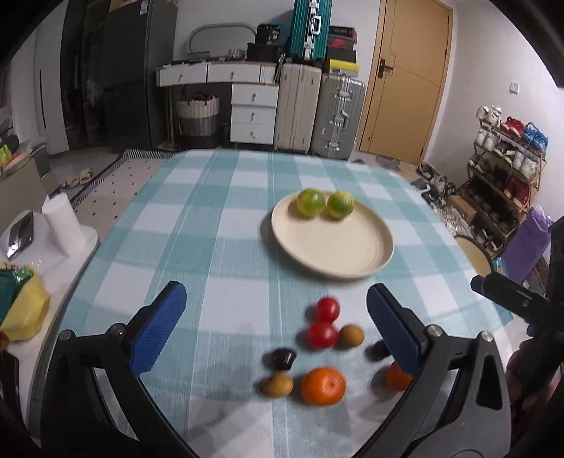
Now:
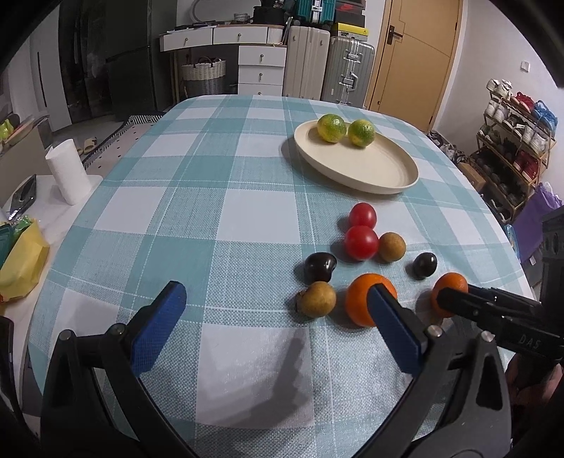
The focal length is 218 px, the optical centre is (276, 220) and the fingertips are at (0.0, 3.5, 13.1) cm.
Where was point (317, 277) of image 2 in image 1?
[279, 368]
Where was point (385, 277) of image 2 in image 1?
[338, 369]
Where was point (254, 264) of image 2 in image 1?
[229, 352]
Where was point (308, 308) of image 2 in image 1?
[270, 392]
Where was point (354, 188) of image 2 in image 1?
[325, 275]
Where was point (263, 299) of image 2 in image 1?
[236, 381]
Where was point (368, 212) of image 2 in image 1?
[332, 305]
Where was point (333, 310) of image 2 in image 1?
[291, 393]
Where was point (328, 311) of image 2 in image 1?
[286, 395]
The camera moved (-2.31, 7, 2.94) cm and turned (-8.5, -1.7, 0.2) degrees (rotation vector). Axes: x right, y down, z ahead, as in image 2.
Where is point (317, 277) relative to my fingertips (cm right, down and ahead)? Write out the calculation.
In image 1: (279, 368)
Lens distortion: too large to triangulate
Estimated depth ≈ 16.8 cm
Right of the camera ≈ 3.3 cm
Down from the camera ≈ 4.6 cm
Offset = (right, down, depth) - fingertips = (3.3, 4.6, 16.8) - (0.0, 3.5, 13.1) = (3.3, 1.1, 3.7) cm
If I closed now, would that point be between the fingertips? no
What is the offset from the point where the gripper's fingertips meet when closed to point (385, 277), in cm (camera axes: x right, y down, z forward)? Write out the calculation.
In image 1: (338, 369)
Lens distortion: too large to triangulate
Estimated depth ≈ 18.2 cm
Right of the camera ≈ 10.3 cm
Down from the camera ≈ 5.4 cm
Offset = (right, down, depth) - fingertips = (10.3, 5.4, 18.2) - (0.0, 3.5, 13.1) = (10.3, 1.9, 5.1) cm
If I closed now, would that point be between the fingertips? no
